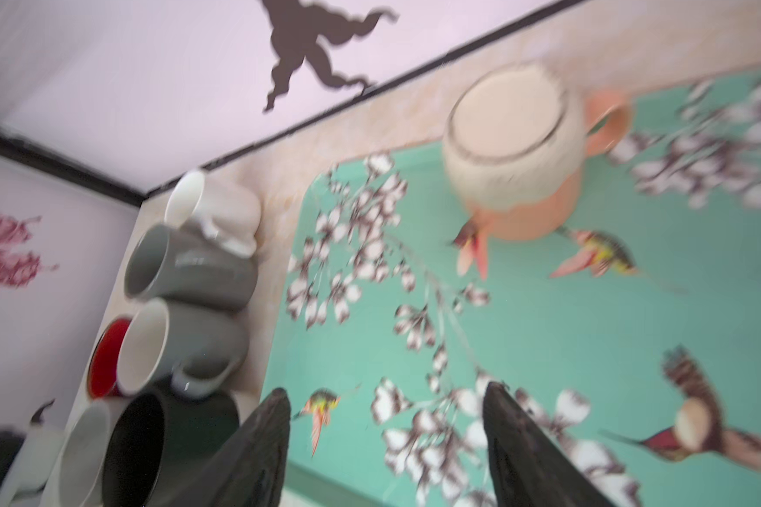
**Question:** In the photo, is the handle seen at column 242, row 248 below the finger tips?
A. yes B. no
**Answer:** B.

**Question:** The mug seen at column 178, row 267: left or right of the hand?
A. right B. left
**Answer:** B.

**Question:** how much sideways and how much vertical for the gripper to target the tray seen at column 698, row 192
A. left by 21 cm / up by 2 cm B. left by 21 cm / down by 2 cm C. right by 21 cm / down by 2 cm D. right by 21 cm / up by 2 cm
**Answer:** D.

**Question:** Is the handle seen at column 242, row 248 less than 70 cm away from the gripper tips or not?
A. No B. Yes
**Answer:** B.

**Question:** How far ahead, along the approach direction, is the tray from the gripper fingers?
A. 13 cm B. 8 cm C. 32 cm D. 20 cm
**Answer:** A.

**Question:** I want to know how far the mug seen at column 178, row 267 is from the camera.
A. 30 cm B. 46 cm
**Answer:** A.

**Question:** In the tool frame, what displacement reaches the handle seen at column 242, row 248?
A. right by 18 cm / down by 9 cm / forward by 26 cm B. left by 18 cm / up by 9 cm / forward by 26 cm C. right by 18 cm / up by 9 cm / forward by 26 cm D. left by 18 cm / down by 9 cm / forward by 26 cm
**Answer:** D.

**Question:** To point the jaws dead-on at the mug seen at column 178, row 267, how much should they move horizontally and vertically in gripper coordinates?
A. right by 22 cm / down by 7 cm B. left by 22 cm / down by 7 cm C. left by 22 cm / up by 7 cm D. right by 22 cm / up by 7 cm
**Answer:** B.

